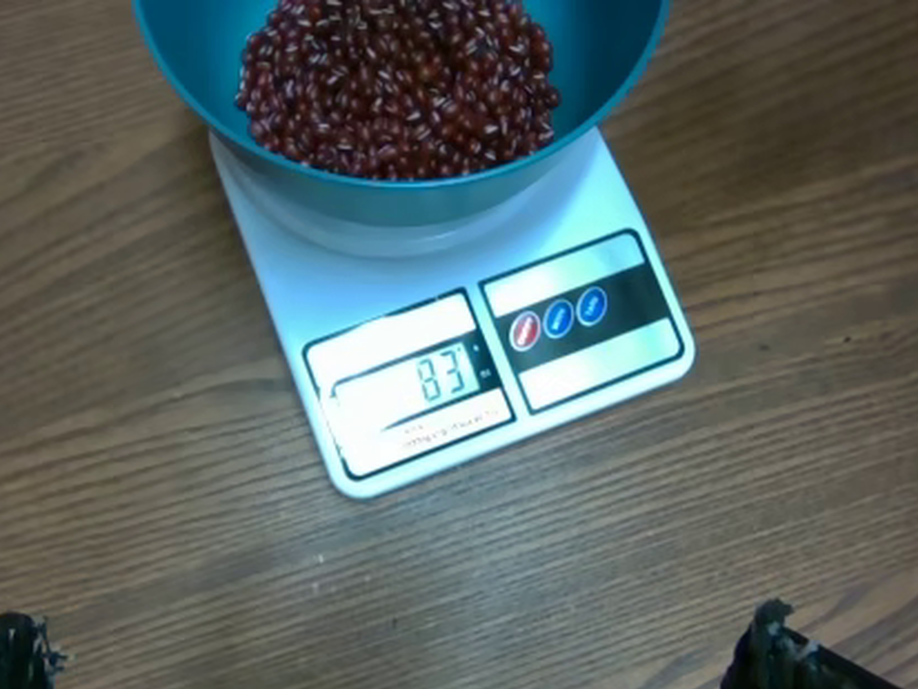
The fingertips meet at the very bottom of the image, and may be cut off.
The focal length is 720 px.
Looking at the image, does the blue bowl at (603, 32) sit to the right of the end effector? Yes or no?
yes
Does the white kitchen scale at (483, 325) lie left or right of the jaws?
right
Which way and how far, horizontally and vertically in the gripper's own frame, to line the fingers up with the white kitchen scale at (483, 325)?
32 mm right and 25 mm down
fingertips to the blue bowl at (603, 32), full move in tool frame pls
71 mm right, 78 mm up and 211 mm forward
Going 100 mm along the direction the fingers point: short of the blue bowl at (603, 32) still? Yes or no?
yes
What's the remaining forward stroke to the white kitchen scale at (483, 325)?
approx. 194 mm
